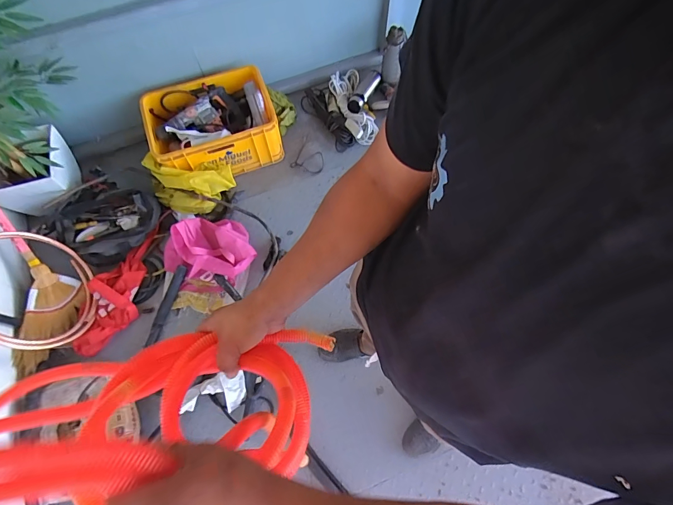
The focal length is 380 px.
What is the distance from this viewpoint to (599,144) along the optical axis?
187 mm

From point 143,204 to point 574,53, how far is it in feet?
5.040

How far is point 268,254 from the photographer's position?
1466 mm

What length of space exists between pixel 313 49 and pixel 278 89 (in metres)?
0.238

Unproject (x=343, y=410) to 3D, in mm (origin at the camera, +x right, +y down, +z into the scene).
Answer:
(24, 553, 1316)

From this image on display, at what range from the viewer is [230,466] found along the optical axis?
0.324 m

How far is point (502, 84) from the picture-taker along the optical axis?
0.208 metres

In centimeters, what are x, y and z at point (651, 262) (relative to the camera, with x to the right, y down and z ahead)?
(15.2, 0.5, 18.1)

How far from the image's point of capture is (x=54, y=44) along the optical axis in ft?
3.759

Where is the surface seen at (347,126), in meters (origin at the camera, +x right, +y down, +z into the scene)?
(0.049, -0.535, 1.598)

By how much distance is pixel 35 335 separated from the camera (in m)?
1.286

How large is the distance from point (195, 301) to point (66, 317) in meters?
0.458

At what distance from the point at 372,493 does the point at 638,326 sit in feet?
4.061

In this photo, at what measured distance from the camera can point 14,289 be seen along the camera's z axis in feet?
4.303

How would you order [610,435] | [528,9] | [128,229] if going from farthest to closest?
[128,229], [610,435], [528,9]

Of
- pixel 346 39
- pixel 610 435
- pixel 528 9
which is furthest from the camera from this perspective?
pixel 346 39

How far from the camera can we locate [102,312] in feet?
4.413

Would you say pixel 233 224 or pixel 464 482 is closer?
pixel 464 482

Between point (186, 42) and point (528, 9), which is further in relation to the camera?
point (186, 42)

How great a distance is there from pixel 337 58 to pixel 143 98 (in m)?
0.827

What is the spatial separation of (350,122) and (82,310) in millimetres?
1251

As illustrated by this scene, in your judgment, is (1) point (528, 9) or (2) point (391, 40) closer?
(1) point (528, 9)

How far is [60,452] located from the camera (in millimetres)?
277
